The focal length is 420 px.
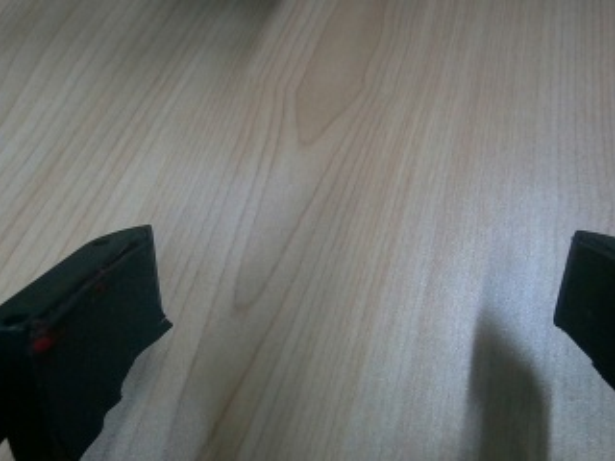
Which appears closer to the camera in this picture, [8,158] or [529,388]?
[529,388]

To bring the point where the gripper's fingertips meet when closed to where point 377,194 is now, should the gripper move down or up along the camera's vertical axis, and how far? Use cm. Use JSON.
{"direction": "up", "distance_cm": 1.9}

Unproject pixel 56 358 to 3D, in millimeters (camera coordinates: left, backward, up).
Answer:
(37, -63, -19)

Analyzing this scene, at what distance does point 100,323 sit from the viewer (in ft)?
0.238

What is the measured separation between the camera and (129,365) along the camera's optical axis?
82 millimetres

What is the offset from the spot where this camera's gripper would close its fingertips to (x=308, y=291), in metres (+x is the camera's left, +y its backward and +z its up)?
(0.012, -0.003, -0.009)

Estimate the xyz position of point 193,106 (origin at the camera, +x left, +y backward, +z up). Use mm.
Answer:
(41, -151, 45)

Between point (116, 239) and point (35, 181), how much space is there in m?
0.077

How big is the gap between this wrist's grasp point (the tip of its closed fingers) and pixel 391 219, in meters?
0.021

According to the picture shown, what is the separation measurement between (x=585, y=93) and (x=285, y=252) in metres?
0.122

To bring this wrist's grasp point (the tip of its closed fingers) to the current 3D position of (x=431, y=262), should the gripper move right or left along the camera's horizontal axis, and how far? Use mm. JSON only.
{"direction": "right", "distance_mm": 23}

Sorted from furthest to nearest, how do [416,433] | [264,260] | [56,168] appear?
[56,168], [264,260], [416,433]

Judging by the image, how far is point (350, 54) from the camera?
15.9 cm

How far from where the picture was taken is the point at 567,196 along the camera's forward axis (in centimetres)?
12.6

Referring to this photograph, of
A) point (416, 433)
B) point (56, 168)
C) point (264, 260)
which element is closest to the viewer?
point (416, 433)

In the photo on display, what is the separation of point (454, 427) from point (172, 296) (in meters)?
0.081

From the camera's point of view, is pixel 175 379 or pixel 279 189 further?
pixel 279 189

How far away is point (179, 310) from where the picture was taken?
0.379 feet

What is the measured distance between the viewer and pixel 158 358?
110 millimetres

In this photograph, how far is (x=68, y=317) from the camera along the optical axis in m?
0.065

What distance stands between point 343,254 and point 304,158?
0.037 metres

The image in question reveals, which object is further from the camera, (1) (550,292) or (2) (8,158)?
(2) (8,158)

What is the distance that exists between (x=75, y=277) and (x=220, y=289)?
0.051m

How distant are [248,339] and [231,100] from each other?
0.087m

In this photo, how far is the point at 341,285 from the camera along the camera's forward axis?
0.382 ft

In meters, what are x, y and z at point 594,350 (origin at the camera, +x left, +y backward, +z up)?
(-0.055, -0.078, -0.023)

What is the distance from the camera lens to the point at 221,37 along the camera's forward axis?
168mm
